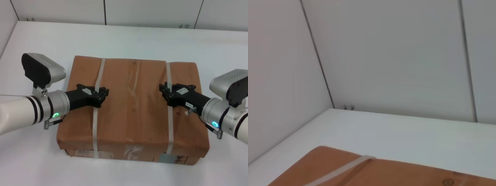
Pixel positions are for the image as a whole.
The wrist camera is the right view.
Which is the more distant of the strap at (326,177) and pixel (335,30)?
pixel (335,30)
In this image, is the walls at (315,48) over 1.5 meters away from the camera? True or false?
false
